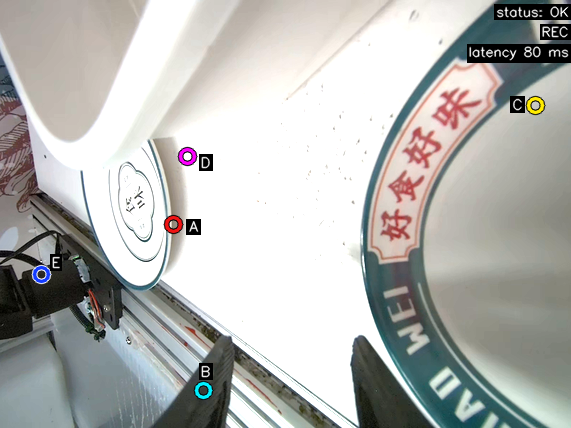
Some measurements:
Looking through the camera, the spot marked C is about 3.1 inches away.
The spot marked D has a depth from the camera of 7.6 inches.
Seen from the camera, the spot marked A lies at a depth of 8.8 inches.
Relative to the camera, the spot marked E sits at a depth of 13.1 inches.
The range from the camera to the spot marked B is 2.7 inches.
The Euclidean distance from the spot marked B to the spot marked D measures 6.4 inches.
